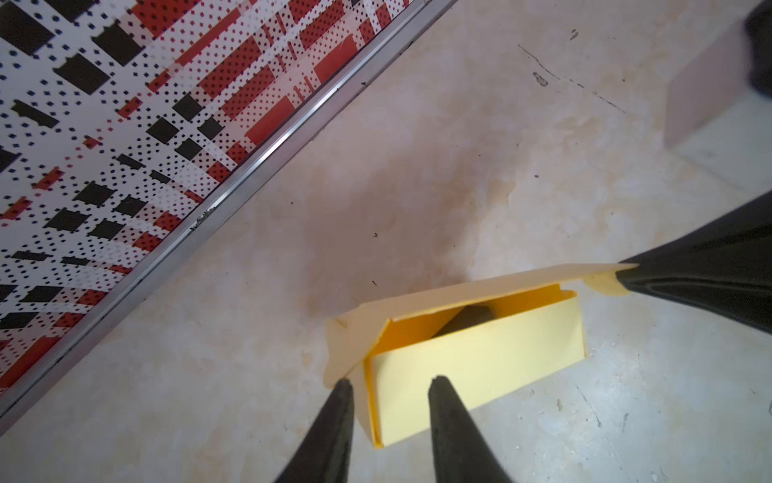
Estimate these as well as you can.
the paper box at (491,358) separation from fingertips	7.7cm
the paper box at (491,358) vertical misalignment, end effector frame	3.2cm down
